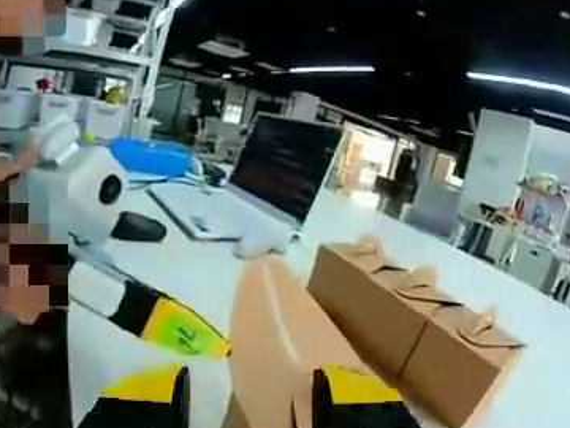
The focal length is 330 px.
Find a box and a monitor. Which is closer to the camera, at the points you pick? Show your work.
Box: at (464, 357), depth ≈ 23.9 cm
Monitor: at (285, 159), depth ≈ 80.2 cm
Depths: 23.9 < 80.2
Closer to the camera: box
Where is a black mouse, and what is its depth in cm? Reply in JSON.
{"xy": [135, 227], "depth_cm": 50.5}
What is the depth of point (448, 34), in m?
2.88
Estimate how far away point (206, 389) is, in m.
0.25
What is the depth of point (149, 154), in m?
1.04
